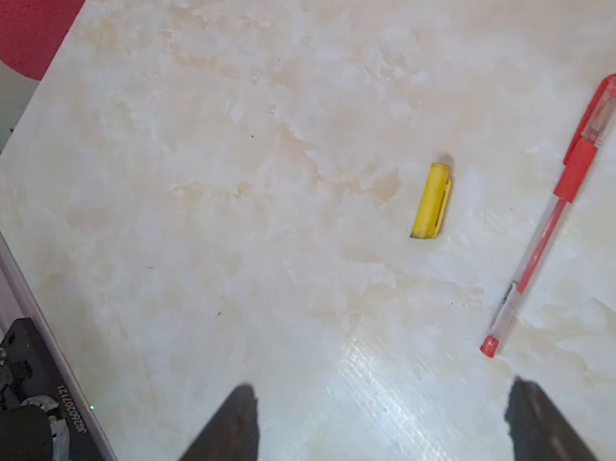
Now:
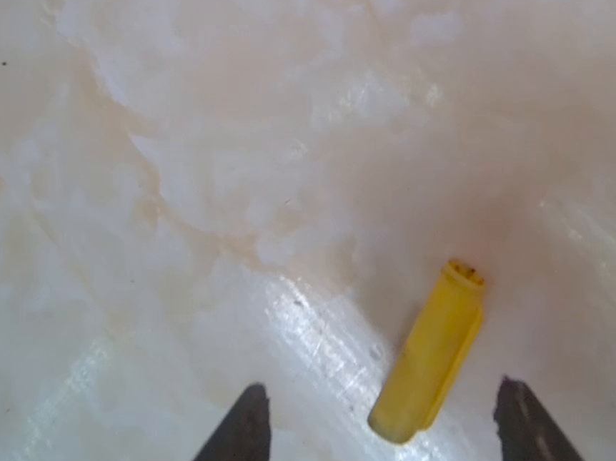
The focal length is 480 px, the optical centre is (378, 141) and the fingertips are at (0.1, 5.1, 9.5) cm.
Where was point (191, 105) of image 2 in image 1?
[329, 132]
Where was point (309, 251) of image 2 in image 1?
[381, 179]
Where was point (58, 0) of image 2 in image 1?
[273, 106]
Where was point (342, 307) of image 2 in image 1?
[396, 199]
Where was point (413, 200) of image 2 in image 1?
[418, 145]
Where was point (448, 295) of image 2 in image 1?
[434, 173]
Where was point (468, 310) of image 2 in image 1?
[444, 176]
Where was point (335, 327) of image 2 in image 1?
[395, 210]
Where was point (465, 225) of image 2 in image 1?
[439, 148]
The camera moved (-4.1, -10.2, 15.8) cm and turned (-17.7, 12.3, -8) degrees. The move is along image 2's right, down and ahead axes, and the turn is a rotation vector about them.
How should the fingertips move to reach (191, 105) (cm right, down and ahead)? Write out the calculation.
In image 1: (329, 132)
Lens distortion: small
Without the rotation = (329, 132) rotated by (17.7, -12.3, 8) degrees = (227, -42)
Disparity in y = -42 − 105 = -147 px
Pixels from centre = -42 − 141 = -183 px
Depth = (focal length × move down − pixels from centre × move ahead) / disparity = (480 × (-10.2) − (-183) × 15.8) / (-147) = (-4896 − (-2891.4)) / (-147) = -2004.6 / (-147) = 13.6 cm
Right of the camera = (x − centre x) × depth / focal length = (191 − 378) × 13.6 / 480 = -5.3 cm
Down from the camera = (y − centre y) × depth / focal length = (105 − 141) × 13.6 / 480 = -1.0 cm
Offset = (right, down, depth) − fingertips = (-5.3, -1.0, 13.6) − (0.1, 5.1, 9.5) = (-5.4, -6.1, 4.1) cm
Between the fingers? no
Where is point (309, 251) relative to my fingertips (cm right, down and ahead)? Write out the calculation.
In image 1: (381, 179)
Lens distortion: small
Without the rotation = (381, 179) rotated by (17.7, -12.3, 8) degrees = (280, 20)
Disparity in y = 20 − 251 = -231 px
Pixels from centre = 20 − 141 = -121 px
Depth = (focal length × move down − pixels from centre × move ahead) / disparity = (480 × (-10.2) − (-121) × 15.8) / (-231) = (-4896 − (-1911.8)) / (-231) = -2984.2 / (-231) = 12.9 cm
Right of the camera ≈ -1.9 cm
Down from the camera ≈ 2.8 cm
Offset = (right, down, depth) − fingertips = (-1.9, 2.8, 12.9) − (0.1, 5.1, 9.5) = (-2.0, -2.3, 3.4) cm
Between the fingers? no
